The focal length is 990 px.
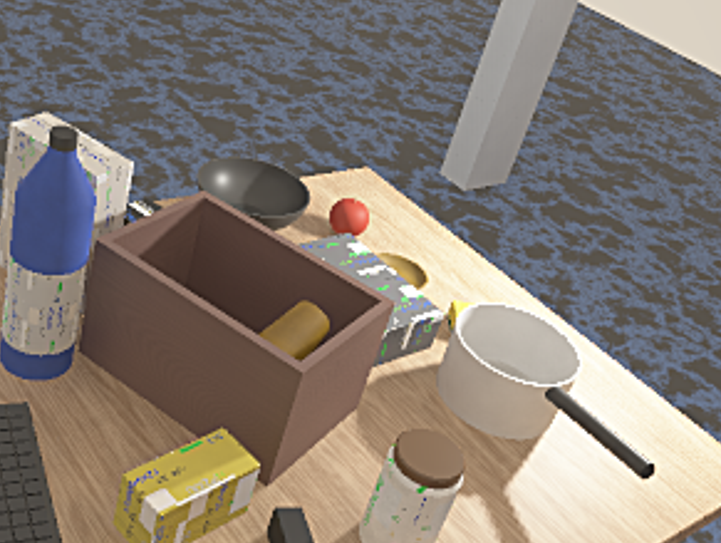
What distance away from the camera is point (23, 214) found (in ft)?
3.391

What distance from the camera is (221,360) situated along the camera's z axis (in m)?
1.085

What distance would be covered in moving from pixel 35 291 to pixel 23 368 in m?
0.115

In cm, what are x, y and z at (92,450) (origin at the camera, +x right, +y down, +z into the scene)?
(-29.8, 20.0, 108.7)

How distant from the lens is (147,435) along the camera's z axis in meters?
1.130

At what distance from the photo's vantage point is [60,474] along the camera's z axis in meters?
1.044

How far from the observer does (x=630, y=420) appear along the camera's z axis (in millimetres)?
1421

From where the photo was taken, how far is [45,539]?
95.5 centimetres

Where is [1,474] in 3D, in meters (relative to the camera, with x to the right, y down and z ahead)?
(-0.373, 0.212, 1.003)

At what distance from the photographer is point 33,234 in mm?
1039

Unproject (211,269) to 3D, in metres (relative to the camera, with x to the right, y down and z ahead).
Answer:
(-0.198, -0.003, 1.306)

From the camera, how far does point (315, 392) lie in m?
1.099

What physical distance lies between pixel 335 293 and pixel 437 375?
0.770 feet

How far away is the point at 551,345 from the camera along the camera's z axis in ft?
4.574
